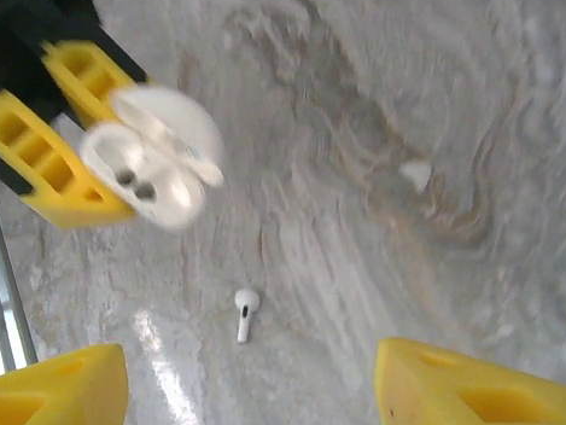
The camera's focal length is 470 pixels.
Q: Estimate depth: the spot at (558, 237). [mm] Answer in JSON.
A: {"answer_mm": 278}
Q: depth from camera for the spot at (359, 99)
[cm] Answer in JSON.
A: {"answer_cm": 34}
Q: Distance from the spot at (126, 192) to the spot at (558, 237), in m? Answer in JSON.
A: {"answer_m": 0.24}
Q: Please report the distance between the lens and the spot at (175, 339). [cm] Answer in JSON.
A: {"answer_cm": 31}
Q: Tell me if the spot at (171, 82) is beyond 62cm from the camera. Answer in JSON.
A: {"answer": false}
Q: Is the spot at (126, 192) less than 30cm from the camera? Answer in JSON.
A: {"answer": true}
